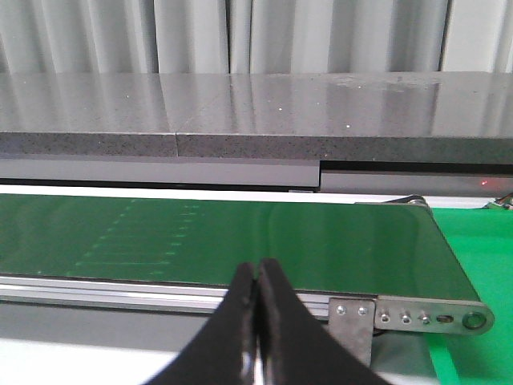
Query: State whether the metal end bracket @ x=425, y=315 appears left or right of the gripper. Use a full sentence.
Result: Relative to my fingers, the metal end bracket @ x=425, y=315 is on my right.
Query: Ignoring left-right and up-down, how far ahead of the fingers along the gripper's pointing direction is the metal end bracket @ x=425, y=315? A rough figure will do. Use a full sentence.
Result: Moving straight along its axis, the tool tip reaches the level of the metal end bracket @ x=425, y=315 after 134 millimeters.
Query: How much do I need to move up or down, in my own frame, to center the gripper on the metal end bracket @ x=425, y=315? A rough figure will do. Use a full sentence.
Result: In the wrist view, the vertical jog that puts the tool tip in line with the metal end bracket @ x=425, y=315 is 119 millimeters down.
